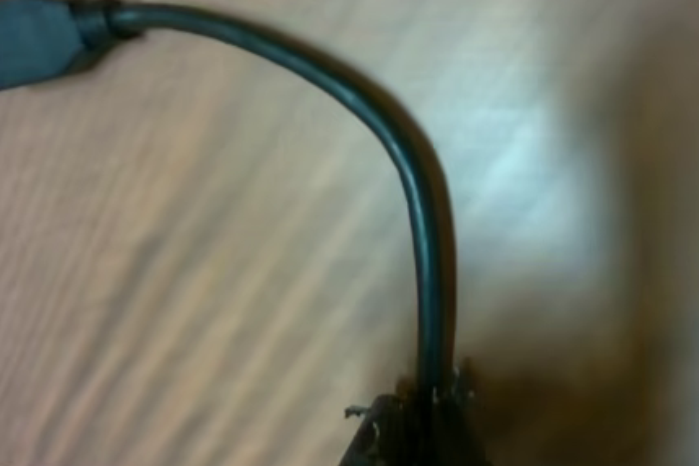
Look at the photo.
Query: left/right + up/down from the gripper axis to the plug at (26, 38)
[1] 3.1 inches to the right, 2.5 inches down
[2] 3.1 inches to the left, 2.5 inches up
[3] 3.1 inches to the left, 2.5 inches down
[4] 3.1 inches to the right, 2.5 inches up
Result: 2
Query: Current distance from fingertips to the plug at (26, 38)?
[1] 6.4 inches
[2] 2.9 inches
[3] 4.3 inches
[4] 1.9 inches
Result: 3
